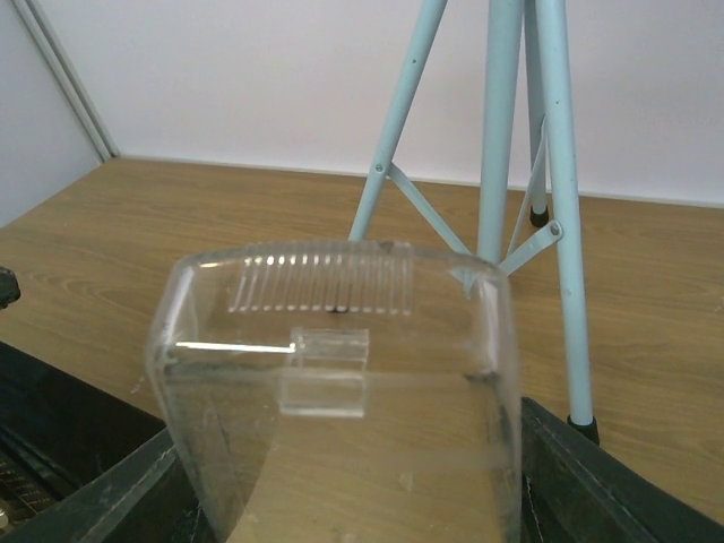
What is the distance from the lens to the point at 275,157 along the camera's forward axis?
2.280 ft

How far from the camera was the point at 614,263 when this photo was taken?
0.424m

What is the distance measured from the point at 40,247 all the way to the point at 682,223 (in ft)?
2.582

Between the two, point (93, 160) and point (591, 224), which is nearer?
point (591, 224)

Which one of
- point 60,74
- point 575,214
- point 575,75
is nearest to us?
point 575,214

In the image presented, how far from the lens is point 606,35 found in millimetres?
433

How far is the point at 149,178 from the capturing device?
2.340ft

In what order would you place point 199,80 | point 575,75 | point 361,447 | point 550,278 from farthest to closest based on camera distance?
point 199,80
point 575,75
point 550,278
point 361,447

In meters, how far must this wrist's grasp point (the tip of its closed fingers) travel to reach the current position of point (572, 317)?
0.203

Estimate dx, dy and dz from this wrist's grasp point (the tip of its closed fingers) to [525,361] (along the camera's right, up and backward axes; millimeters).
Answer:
(130, -38, -259)

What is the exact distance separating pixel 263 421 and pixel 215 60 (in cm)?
67.3

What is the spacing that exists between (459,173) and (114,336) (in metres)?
0.454

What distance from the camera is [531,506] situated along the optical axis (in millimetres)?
66

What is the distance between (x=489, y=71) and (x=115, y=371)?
1.309 ft

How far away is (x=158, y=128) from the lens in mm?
750

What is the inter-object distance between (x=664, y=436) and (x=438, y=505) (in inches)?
12.14

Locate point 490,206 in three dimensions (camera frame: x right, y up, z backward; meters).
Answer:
(0.093, 0.049, -0.324)

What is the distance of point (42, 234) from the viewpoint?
2.042ft

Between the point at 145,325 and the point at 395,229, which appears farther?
the point at 395,229

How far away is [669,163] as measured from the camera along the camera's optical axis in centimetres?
48.5

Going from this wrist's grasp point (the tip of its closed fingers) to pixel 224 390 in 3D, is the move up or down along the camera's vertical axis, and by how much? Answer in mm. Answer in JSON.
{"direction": "up", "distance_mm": 17}

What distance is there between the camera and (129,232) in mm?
594

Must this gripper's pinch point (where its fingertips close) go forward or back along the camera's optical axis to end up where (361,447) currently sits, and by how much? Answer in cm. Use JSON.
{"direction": "back", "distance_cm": 3.4}

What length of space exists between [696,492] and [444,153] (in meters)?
0.441

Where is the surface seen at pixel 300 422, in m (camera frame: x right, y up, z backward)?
(-0.009, -0.020, -0.060)

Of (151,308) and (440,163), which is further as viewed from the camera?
(440,163)

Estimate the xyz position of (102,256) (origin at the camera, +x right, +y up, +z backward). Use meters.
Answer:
(-0.333, 0.022, -0.559)
